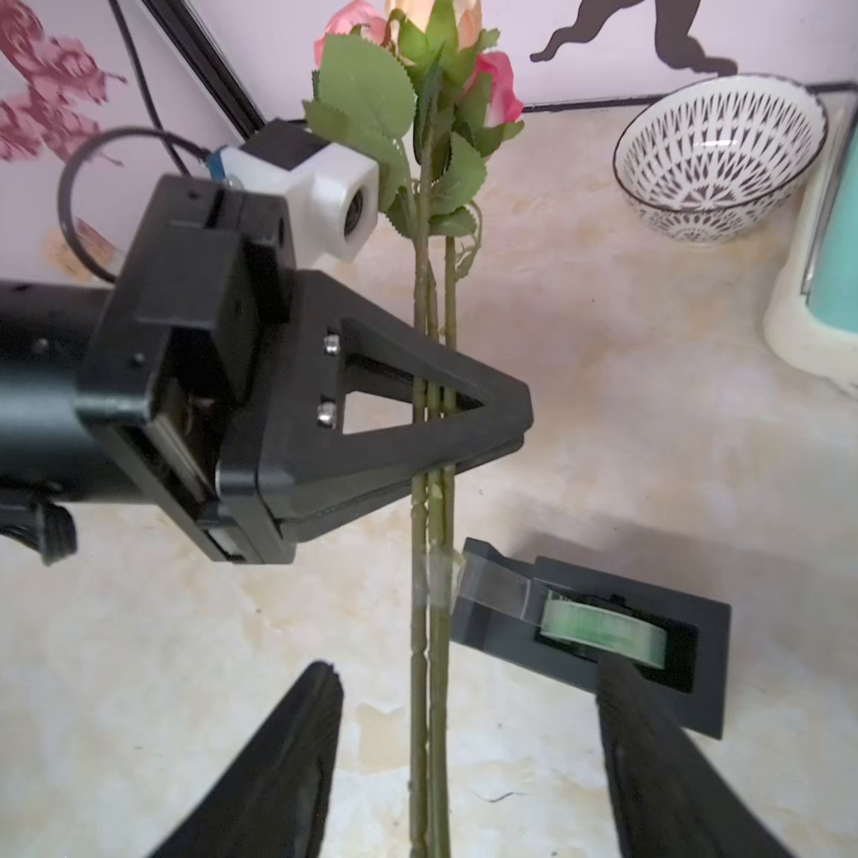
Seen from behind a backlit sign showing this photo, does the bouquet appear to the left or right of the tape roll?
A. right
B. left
A. right
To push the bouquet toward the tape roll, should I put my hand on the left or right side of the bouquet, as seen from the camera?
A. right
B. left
B. left
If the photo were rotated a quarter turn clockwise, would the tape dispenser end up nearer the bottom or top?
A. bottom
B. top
A. bottom
